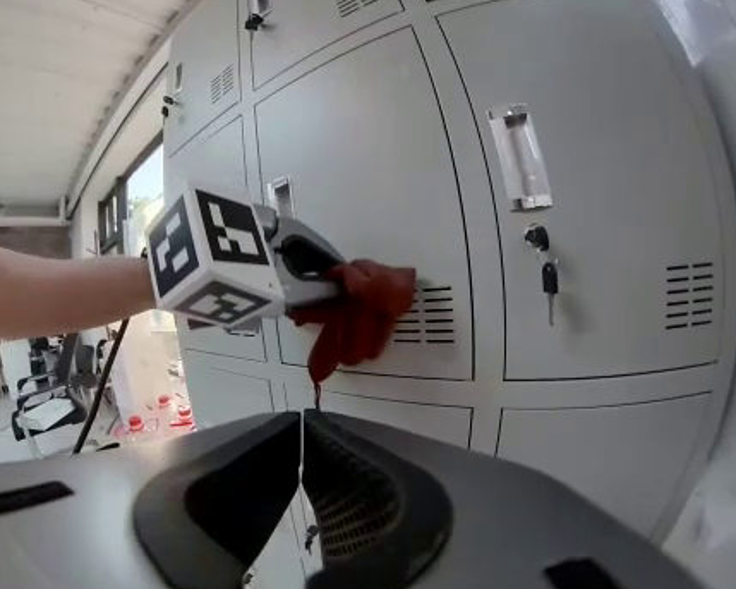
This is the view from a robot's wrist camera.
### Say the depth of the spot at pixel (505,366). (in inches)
10.3in

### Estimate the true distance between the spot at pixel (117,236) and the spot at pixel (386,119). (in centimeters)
342.5cm

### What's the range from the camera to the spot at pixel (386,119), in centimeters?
26.9cm

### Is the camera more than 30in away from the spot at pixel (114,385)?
yep

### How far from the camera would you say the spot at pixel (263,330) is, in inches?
14.8in

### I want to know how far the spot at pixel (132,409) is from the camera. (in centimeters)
99.4cm

